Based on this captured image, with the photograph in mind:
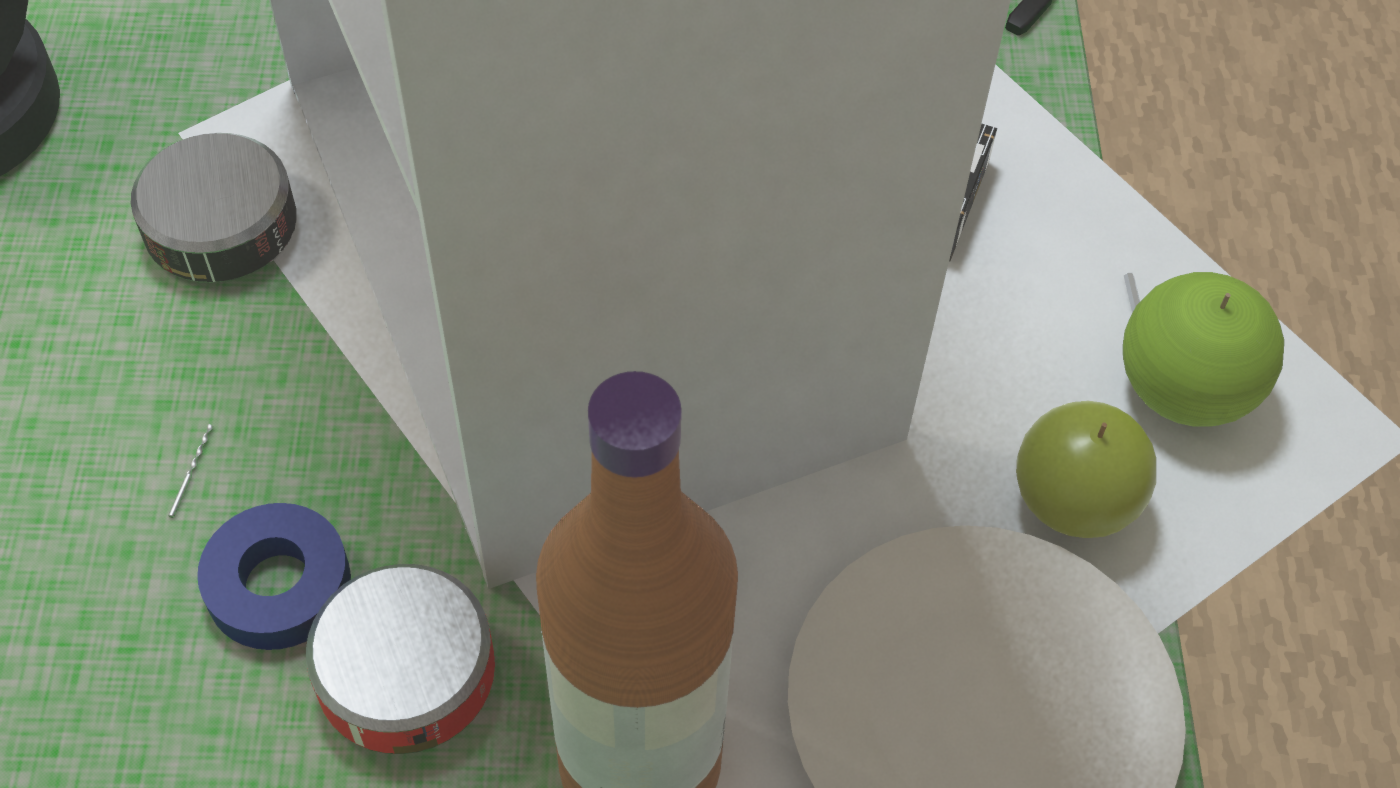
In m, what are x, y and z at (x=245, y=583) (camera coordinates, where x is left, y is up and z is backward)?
(0.223, -0.093, -0.846)

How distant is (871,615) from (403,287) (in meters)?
0.313

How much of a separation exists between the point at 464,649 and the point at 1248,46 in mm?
1836

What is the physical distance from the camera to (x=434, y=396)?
90.0cm

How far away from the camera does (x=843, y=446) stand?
0.879 meters

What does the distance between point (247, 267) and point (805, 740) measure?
40.2cm

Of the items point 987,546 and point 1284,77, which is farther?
point 1284,77

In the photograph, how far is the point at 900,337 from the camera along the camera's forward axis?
0.812 metres

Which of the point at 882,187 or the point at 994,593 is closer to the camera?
the point at 882,187

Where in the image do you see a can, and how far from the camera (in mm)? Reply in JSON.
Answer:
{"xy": [401, 658], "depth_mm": 790}

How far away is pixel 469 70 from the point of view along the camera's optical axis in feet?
1.830

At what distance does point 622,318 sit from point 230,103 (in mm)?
423

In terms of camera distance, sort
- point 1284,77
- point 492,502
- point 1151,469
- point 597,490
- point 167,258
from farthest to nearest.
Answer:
point 1284,77, point 167,258, point 1151,469, point 492,502, point 597,490

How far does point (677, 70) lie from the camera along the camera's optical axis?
598mm

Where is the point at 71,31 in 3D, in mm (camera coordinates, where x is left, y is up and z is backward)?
(383, 221, -1049)

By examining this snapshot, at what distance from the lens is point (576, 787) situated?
761mm

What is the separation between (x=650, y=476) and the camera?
560 mm

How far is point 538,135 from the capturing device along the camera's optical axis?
596 mm
